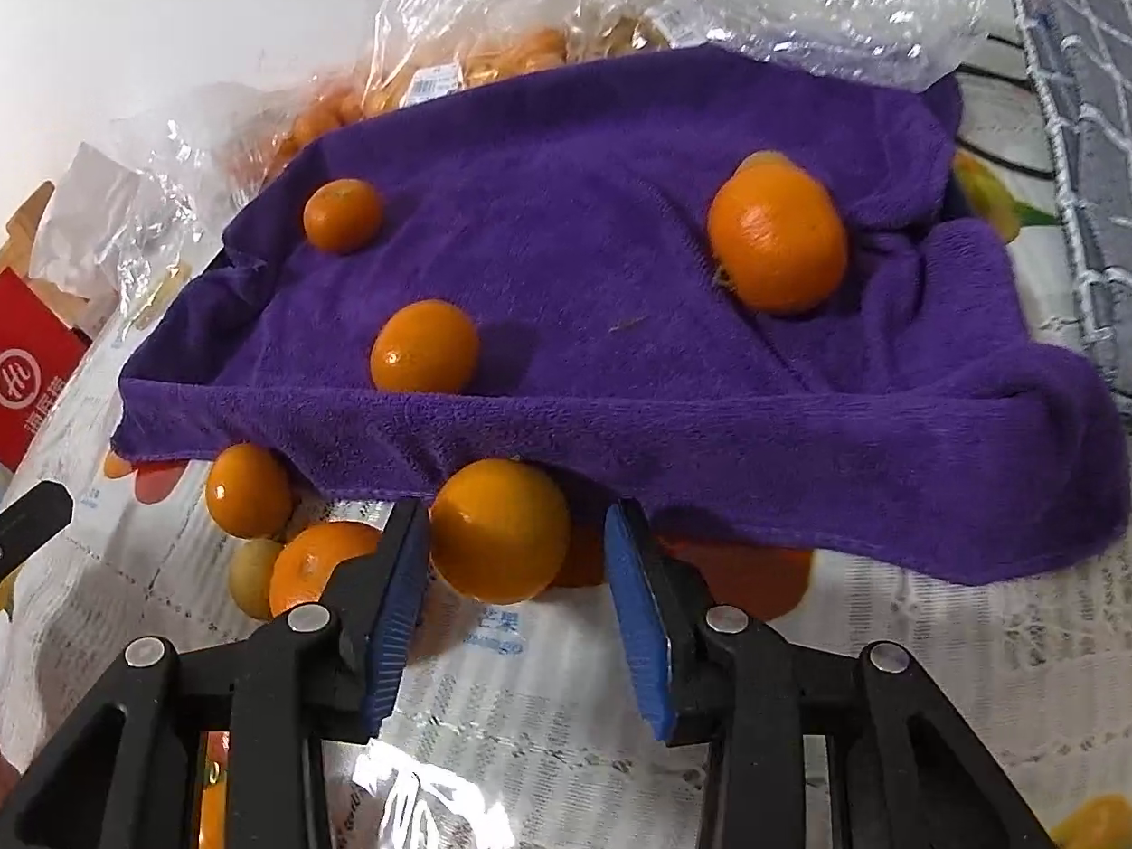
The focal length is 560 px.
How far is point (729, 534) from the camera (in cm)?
12.0
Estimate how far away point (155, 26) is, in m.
0.450
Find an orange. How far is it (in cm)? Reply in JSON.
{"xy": [500, 530], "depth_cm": 11.4}
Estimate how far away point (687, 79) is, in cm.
22.6
